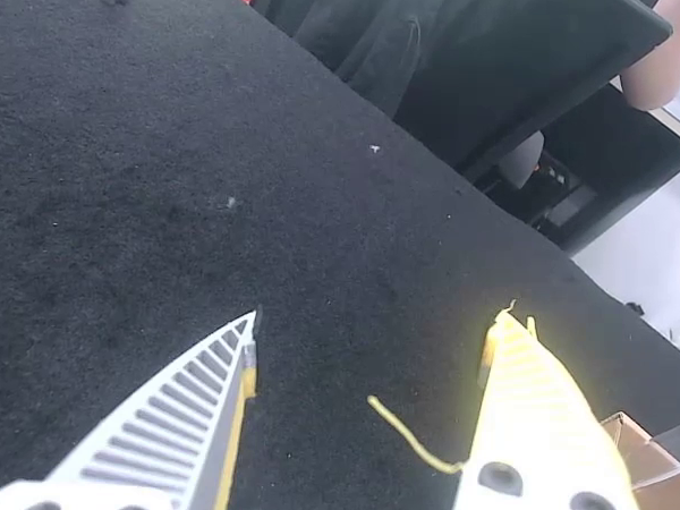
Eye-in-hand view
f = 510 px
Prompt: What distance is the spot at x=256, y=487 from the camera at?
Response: 0.186 m.

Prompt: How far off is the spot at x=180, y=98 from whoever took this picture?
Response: 0.307 m.

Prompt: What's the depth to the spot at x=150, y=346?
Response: 0.198 m.

